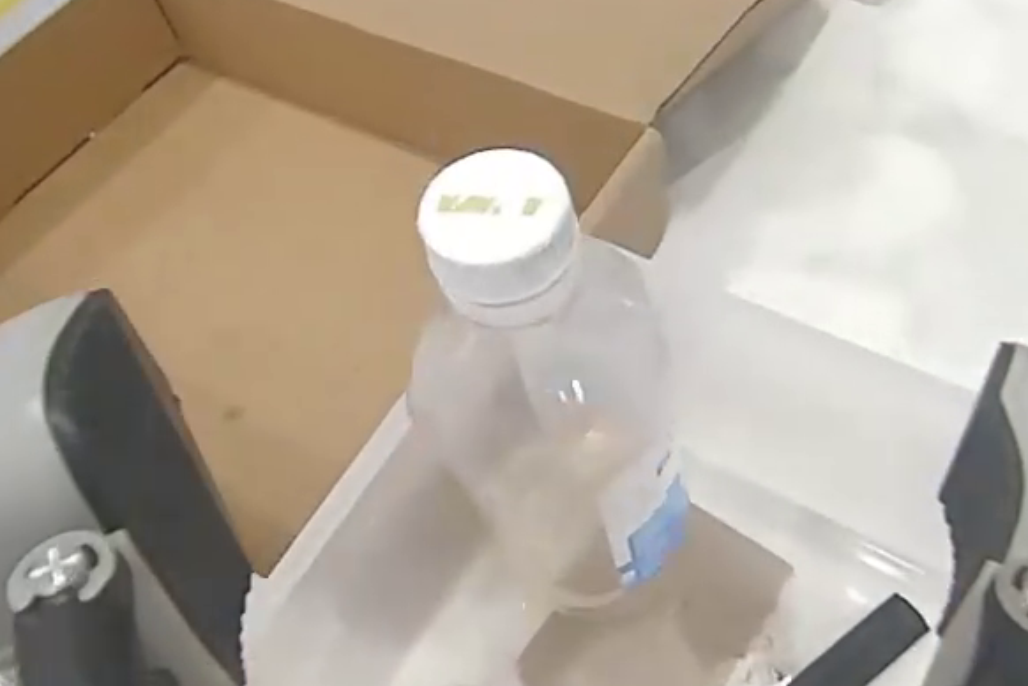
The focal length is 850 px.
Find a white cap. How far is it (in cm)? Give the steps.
Location: (497, 218)
Edge pixels: (477, 155), (524, 308)
Size in the image = sqrt((524 - 477)**2 + (308 - 155)**2) = 160 px
Real size ~ 3.2 cm
Depth = focal length * real size / size in the image = 850 * 3.2 / 160 = 17.0 cm
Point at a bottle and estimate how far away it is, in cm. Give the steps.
Location: (544, 393)
Edge pixels: (408, 397), (668, 362)
Size in the image = sqrt((668 - 408)**2 + (397 - 362)**2) = 262 px
Real size ~ 6.1 cm
Depth = focal length * real size / size in the image = 850 * 6.1 / 262 = 19.8 cm
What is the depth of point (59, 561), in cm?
8.6
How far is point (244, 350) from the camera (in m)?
0.372
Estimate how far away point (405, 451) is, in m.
0.242
